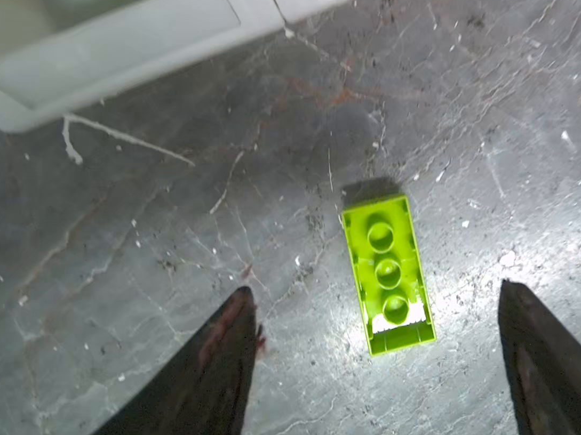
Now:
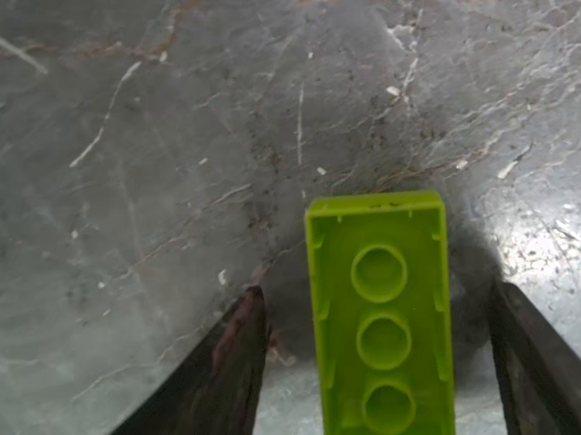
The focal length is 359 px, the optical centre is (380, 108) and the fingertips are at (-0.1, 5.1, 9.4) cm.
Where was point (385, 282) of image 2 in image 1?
[385, 242]
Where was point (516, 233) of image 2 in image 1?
[451, 209]
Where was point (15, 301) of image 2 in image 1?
[183, 296]
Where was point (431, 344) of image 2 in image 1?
[413, 271]
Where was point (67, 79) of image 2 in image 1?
[206, 166]
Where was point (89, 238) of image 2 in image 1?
[223, 251]
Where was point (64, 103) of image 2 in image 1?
[205, 179]
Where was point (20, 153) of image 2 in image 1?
[182, 210]
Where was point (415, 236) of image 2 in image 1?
[397, 215]
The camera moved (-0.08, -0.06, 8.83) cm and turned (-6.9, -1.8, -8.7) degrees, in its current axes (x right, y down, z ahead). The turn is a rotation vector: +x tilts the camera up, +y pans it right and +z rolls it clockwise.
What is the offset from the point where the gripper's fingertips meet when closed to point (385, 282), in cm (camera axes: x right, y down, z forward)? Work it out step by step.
Match in image 1: (385, 242)
Lens distortion: small
Without the rotation = (385, 242) rotated by (6.9, 1.8, 8.7) degrees = (379, 195)
Disparity in y = 195 − 282 = -87 px
Pixels from centre = 195 − 108 = 87 px
Depth = (focal length × move down − pixels from centre × move ahead) ÷ disparity = (359 × (-0.06) − 87 × 8.83) ÷ (-87) = (-21.54 − 768.21) ÷ (-87) = -789.75 ÷ (-87) = 9.1 cm
Right of the camera ≈ 0.1 cm
Down from the camera ≈ 4.1 cm
Offset = (right, down, depth) − fingertips = (0.1, 4.1, 9.1) − (-0.1, 5.1, 9.4) = (0.2, -1.0, -0.3) cm
Between the fingers? maybe
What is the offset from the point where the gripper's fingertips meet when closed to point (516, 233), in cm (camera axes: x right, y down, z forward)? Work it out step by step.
Match in image 1: (451, 209)
Lens distortion: small
Without the rotation = (451, 209) rotated by (6.9, 1.8, 8.7) degrees = (448, 174)
Disparity in x = 448 − 516 = -68 px
Pixels from centre = 448 − 380 = 68 px
Depth = (focal length × move right − pixels from centre × move ahead) ÷ disparity = (359 × (-0.08) − 68 × 8.83) ÷ (-68) = (-28.72 − 600.44) ÷ (-68) = -629.16 ÷ (-68) = 9.3 cm
Right of the camera ≈ 3.5 cm
Down from the camera ≈ 3.0 cm
Offset = (right, down, depth) − fingertips = (3.5, 3.0, 9.3) − (-0.1, 5.1, 9.4) = (3.6, -2.1, -0.1) cm
Between the fingers? no
